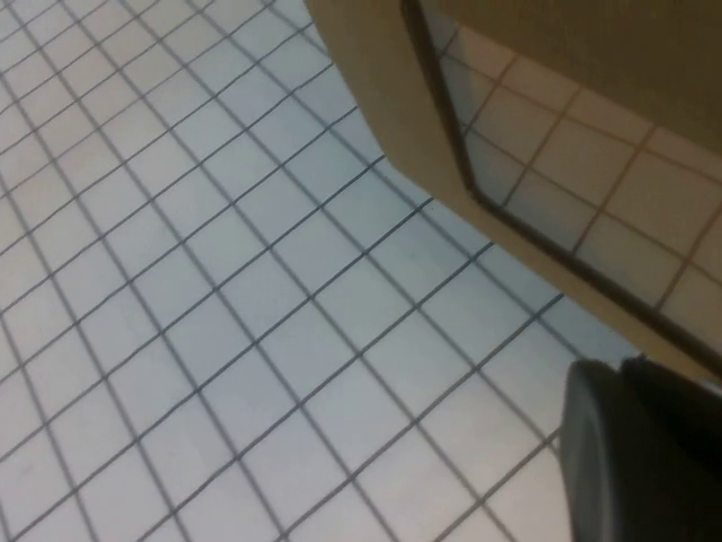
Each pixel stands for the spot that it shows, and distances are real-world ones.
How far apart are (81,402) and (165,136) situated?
21.6 centimetres

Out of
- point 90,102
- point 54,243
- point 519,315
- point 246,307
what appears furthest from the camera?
point 90,102

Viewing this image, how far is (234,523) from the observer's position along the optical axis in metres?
0.346

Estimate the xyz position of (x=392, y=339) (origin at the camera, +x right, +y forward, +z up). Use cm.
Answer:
(2.2, 38.0, -3.4)

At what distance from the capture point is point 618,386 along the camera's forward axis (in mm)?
98

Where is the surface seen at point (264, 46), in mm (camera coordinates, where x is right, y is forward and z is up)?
(-70, 550, 186)

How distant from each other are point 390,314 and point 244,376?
0.300 feet

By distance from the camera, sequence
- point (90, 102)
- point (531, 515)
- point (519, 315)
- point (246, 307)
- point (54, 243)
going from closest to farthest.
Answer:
point (531, 515) → point (519, 315) → point (246, 307) → point (54, 243) → point (90, 102)

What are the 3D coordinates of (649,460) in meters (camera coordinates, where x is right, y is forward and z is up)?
(0.032, 0.073, -0.019)

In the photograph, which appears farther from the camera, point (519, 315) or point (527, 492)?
point (519, 315)

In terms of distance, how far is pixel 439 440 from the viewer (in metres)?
0.342

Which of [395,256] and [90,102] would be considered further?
[90,102]

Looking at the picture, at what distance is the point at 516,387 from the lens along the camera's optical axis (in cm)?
34.6

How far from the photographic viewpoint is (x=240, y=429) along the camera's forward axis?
374 mm

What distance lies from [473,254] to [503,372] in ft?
0.249

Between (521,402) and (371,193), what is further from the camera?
(371,193)

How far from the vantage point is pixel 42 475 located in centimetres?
39.1

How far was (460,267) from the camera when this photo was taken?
0.394 metres

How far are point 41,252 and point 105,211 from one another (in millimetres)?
53

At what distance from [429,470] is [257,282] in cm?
16.1

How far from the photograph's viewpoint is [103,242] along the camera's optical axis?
47.9cm

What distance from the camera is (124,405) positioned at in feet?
1.319

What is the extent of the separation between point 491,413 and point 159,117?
353mm
